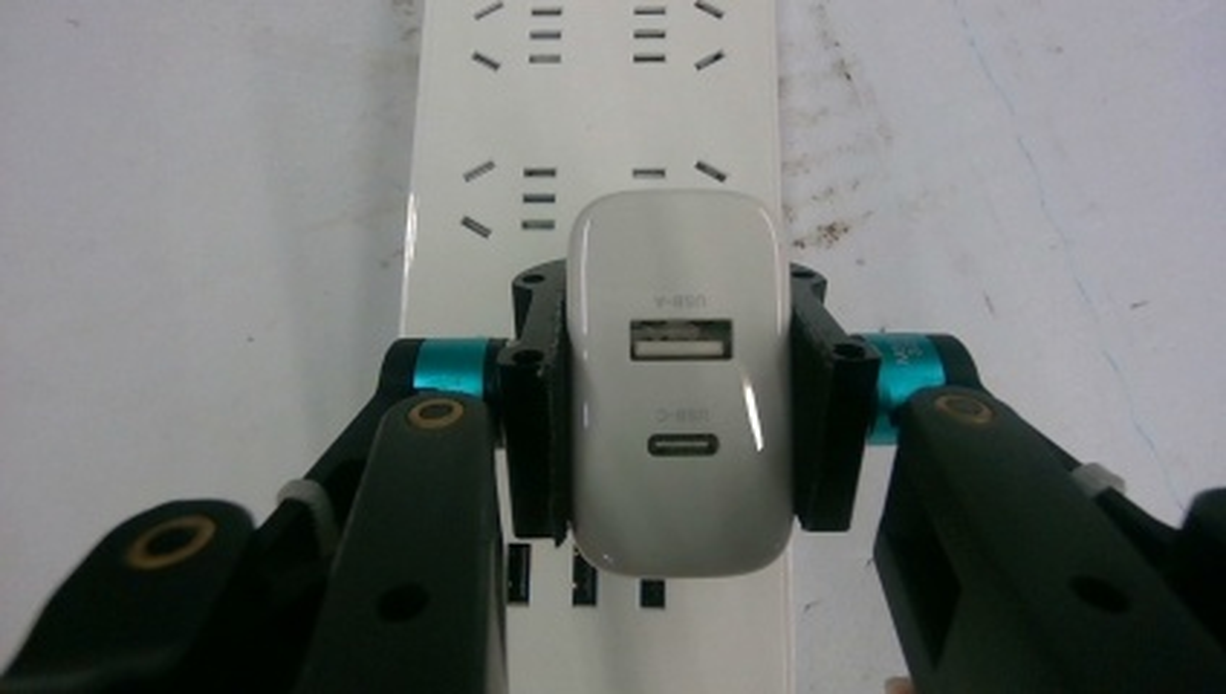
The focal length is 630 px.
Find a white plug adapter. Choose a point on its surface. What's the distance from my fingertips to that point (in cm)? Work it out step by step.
Where the fingertips would meet: at (662, 382), depth ≈ 11.2 cm
White plug adapter: at (678, 305), depth ≈ 9.7 cm
Forward = object depth - fingertip depth = 9.7 - 11.2 = -1.5 cm
Right of the fingertips ≈ 0.1 cm
Down from the fingertips ≈ -1.3 cm
Distance = √(forward² + right² + down²) = √((-1.5)² + 0.1² + (-1.3)²) = 2.0 cm
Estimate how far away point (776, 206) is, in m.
0.142
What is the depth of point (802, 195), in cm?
17.3
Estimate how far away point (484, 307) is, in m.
0.140
